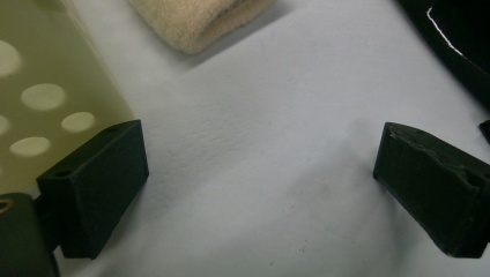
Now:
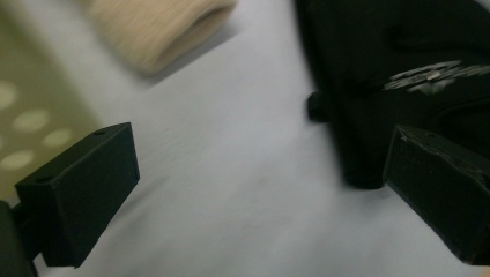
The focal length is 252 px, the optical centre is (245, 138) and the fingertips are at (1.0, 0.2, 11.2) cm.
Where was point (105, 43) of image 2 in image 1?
[141, 18]
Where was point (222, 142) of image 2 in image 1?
[274, 137]
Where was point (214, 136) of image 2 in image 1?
[264, 130]
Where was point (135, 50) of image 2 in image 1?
[173, 25]
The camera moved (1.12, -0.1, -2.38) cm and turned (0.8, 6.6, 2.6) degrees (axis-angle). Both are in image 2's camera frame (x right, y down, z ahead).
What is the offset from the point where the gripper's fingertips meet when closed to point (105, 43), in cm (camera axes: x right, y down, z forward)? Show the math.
Match in image 1: (141, 18)
Lens distortion: small
Corrected for the turn = (141, 18) rotated by (-0.8, -6.6, -2.6) degrees = (100, 21)
Shift in y = 21 - 43 = -22 px
Pixels from centre = 21 - 138 = -117 px
Depth = (focal length * move down - pixels from centre * move ahead) / shift = (252 * (-0.1) - (-117) * (-2.38)) / (-22) = (-25.2 - 278.46) / (-22) = -303.66 / (-22) = 13.8 cm
Right of the camera = (x - centre x) * depth / focal length = (105 - 245) * 13.8 / 252 = -7.7 cm
Down from the camera = (y - centre y) * depth / focal length = (43 - 138) * 13.8 / 252 = -5.2 cm
From the fingertips = (right, down, depth) - fingertips = (-7.7, -5.2, 13.8) - (1.0, 0.2, 11.2) = (-8.7, -5.4, 2.6) cm
Would closing now pinch that exact spot? no
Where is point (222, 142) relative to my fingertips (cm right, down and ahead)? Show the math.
Match in image 1: (274, 137)
Lens distortion: small
Corrected for the turn = (274, 137) rotated by (-0.8, -6.6, -2.6) degrees = (245, 140)
Shift in x = 245 - 222 = 23 px
Pixels from centre = 245 - 245 = 0 px
Depth = (focal length * move right - pixels from centre * move ahead) / shift = (252 * 1.12 - 0 * (-2.38)) / 23 = (282.24 - 0) / 23 = 282.24 / 23 = 12.3 cm
Right of the camera = (x - centre x) * depth / focal length = (222 - 245) * 12.3 / 252 = -1.1 cm
Down from the camera = (y - centre y) * depth / focal length = (142 - 138) * 12.3 / 252 = 0.2 cm
From the fingertips = (right, down, depth) - fingertips = (-1.1, 0.2, 12.3) - (1.0, 0.2, 11.2) = (-2.1, 0.0, 1.1) cm
Would closing now pinch that exact spot? maybe
